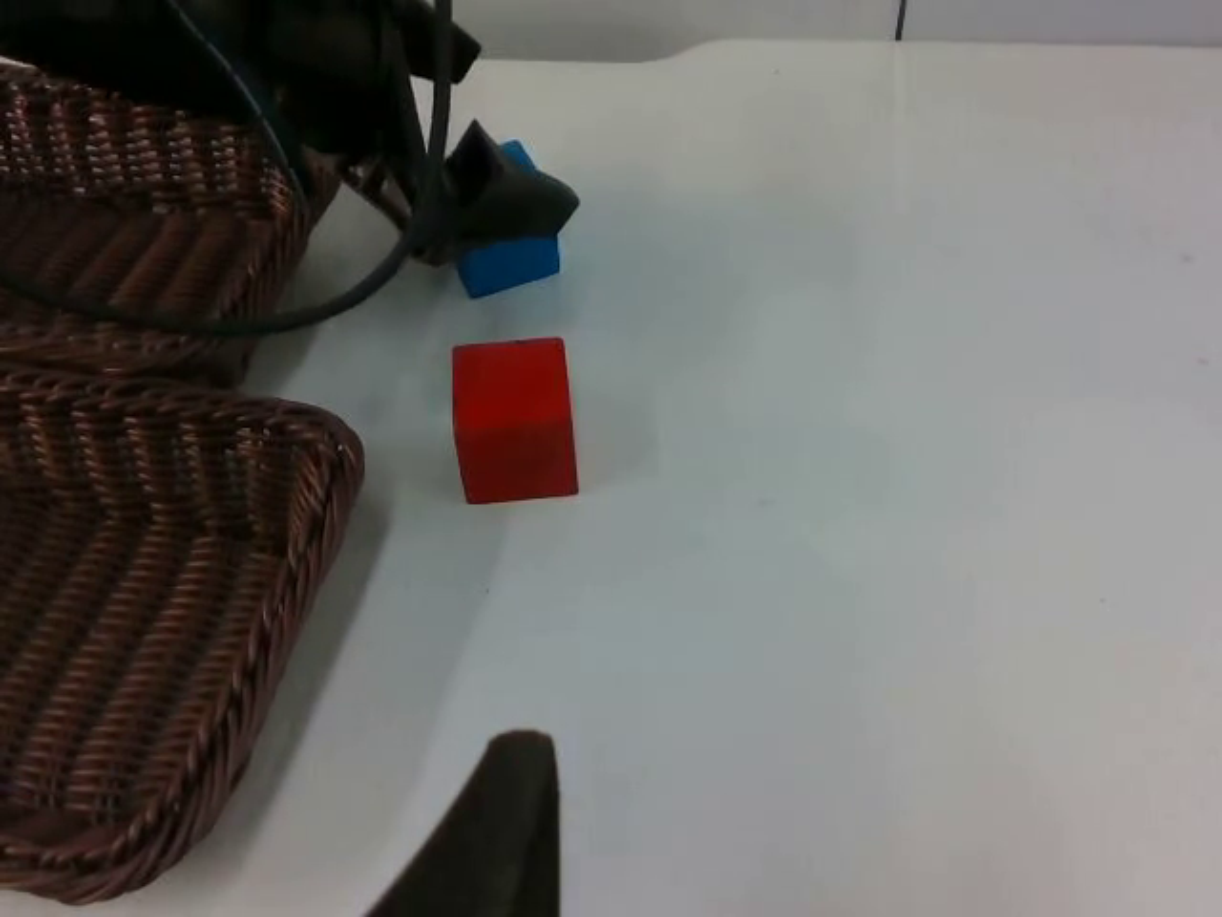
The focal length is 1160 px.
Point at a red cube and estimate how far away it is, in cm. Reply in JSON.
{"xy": [512, 419], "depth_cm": 46.2}
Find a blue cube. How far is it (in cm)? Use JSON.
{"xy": [508, 264], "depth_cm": 57.5}
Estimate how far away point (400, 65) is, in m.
0.437
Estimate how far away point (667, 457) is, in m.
0.509
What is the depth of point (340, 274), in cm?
60.0
